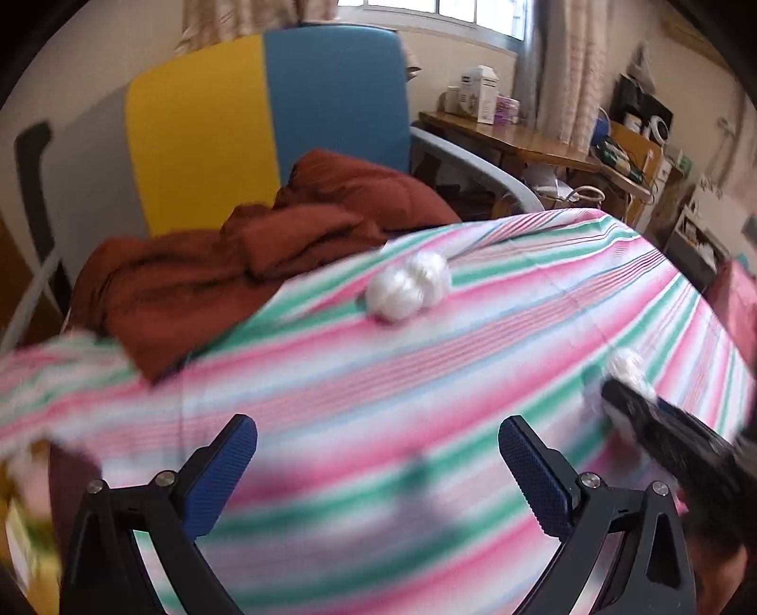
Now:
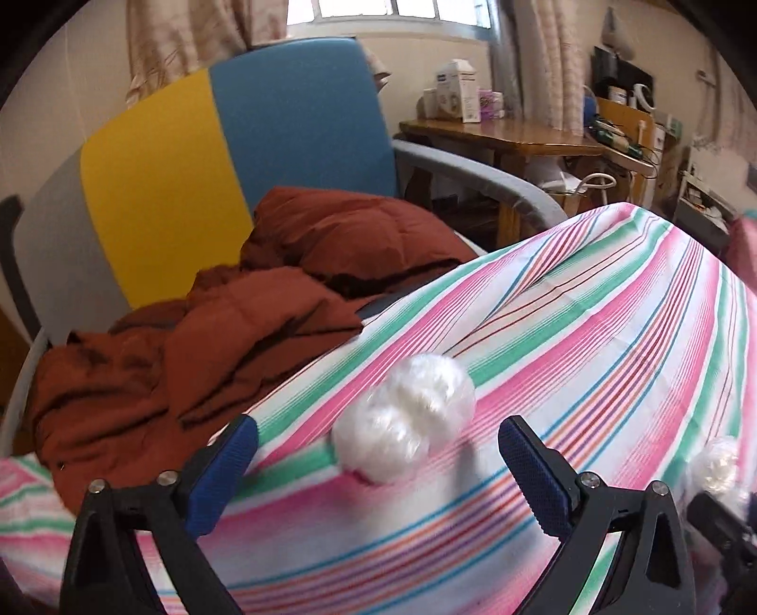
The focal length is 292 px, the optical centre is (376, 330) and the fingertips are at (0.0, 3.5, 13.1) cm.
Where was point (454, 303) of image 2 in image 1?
[444, 239]
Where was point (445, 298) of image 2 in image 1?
[436, 239]
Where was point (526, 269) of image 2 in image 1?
[495, 229]
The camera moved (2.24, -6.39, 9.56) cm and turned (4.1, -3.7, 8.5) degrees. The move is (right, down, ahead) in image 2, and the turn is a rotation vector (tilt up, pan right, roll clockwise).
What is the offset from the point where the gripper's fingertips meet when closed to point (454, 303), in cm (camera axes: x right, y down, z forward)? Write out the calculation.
Same point in image 1: (444, 239)
Lens distortion: too large to triangulate
Depth by eye ≈ 18.1 cm
Right of the camera ≈ 5.0 cm
Down from the camera ≈ -1.7 cm
Offset = (right, down, depth) − fingertips = (5.0, -1.7, 18.1) − (0.0, 3.5, 13.1) = (5.0, -5.2, 5.0) cm
Would closing now pinch that exact spot? no
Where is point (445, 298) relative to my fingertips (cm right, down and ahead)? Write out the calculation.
Same point in image 1: (436, 239)
Lens distortion: too large to triangulate
Depth by eye ≈ 18.9 cm
Right of the camera = (x − centre x) × depth ÷ focal length = (445 − 376) × 18.9 ÷ 292 = 4.5 cm
Down from the camera = (y − centre y) × depth ÷ focal length = (298 − 330) × 18.9 ÷ 292 = -2.1 cm
Offset = (right, down, depth) − fingertips = (4.5, -2.1, 18.9) − (0.0, 3.5, 13.1) = (4.5, -5.6, 5.8) cm
Would closing now pinch that exact spot? no
